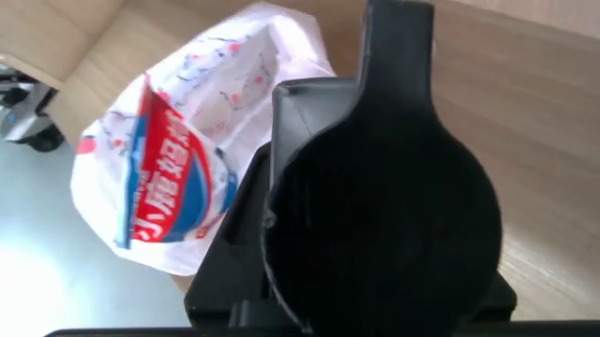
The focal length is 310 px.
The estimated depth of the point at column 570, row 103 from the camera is 0.28 m.
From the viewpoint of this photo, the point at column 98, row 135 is 0.34 m away.
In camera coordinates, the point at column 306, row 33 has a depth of 0.30 m.
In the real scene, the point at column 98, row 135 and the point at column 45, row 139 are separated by 1.75 m, point to point.
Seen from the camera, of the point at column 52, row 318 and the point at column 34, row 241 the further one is the point at column 34, row 241.
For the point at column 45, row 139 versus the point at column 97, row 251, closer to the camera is the point at column 97, row 251.
